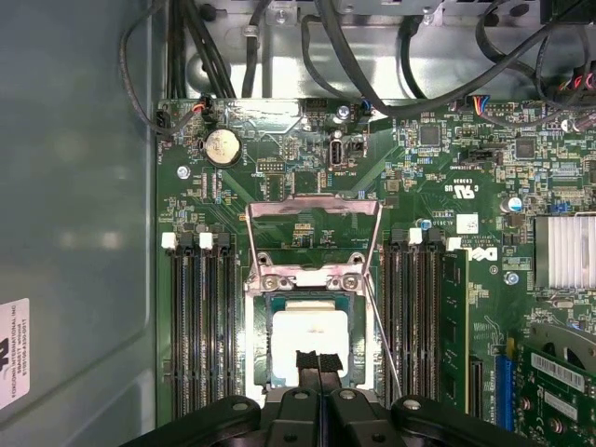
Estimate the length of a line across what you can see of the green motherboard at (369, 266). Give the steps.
Physical size ≈ 23.6 cm
Endpoints: (156, 263), (557, 270)
Size in the image = sqrt((557 - 156)^2 + (270 - 263)^2) = 401 px
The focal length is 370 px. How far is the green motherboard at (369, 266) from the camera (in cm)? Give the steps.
Depth = focal length * physical size / size in the image = 370 * 23.6 / 401 = 21.8 cm
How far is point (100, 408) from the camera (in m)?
0.163
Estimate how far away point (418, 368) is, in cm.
22.0
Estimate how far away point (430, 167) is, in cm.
22.3
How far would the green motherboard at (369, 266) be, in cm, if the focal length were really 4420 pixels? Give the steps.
Depth = focal length * physical size / size in the image = 4420 * 23.6 / 401 = 260.1 cm
